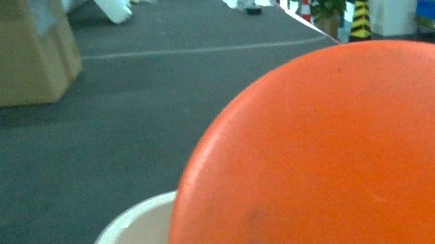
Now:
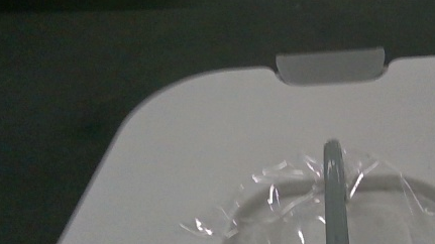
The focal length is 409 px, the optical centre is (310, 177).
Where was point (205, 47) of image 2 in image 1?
[101, 157]
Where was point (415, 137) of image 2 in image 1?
hidden
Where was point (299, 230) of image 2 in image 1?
out of view
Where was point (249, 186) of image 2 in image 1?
out of view
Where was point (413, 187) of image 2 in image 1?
out of view
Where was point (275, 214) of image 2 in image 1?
out of view
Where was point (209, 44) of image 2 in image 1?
[105, 154]
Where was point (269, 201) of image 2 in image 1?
out of view
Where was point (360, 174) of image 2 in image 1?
hidden
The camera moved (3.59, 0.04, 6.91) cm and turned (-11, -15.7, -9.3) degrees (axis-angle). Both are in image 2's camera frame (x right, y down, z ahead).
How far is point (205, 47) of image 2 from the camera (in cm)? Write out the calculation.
Match in image 1: (101, 157)
Lens distortion: small
With the camera's turn undone = (101, 157) rotated by (11, 15.7, 9.3) degrees = (235, 59)
Parallax in x = 235 - 205 = 30 px
Pixels from centre = 235 - 310 = -75 px
Depth = (focal length * move right - pixels from centre * move ahead) / parallax = (409 * 3.59 - (-75) * 6.91) / 30 = (1468.31 - (-518.25)) / 30 = 1986.56 / 30 = 66.2 cm
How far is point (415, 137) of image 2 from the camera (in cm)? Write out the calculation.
Match in image 1: hidden, so can't triangulate
Depth: about 18.5 cm
